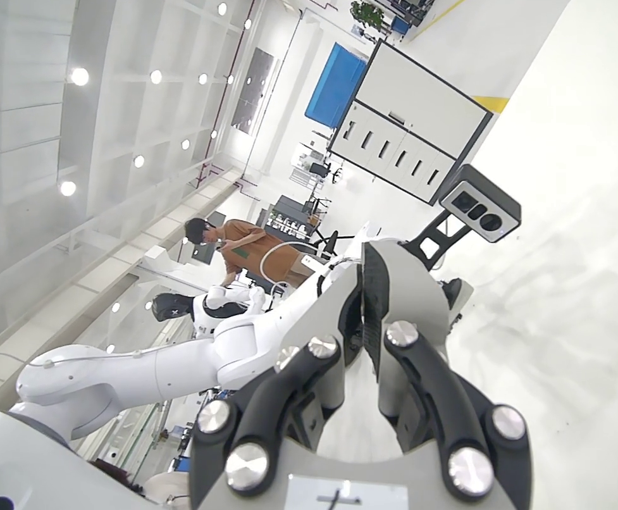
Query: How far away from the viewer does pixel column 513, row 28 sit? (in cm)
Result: 190 centimetres
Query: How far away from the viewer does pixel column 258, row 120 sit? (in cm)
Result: 598 centimetres
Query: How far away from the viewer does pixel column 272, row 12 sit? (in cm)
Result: 541 centimetres
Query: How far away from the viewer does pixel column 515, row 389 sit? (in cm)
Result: 26 centimetres
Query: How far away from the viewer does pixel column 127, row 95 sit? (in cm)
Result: 398 centimetres
